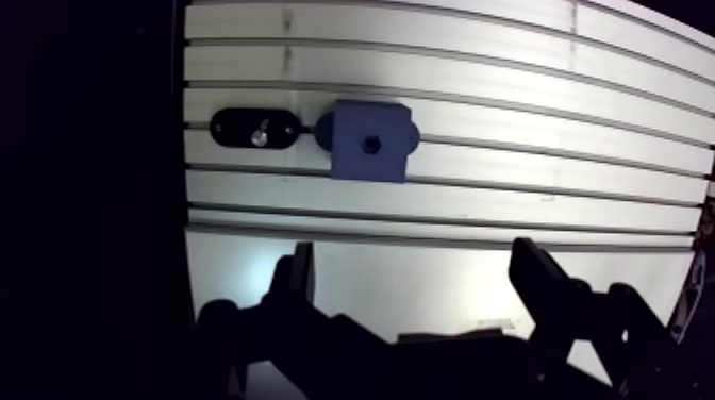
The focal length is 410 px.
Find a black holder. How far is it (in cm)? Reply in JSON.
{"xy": [229, 126], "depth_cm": 44.6}
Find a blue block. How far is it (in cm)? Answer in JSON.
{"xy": [362, 165], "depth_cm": 40.0}
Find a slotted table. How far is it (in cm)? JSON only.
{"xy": [512, 202], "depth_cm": 48.5}
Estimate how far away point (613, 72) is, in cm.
42.7
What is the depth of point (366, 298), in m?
0.517
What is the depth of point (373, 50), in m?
0.433
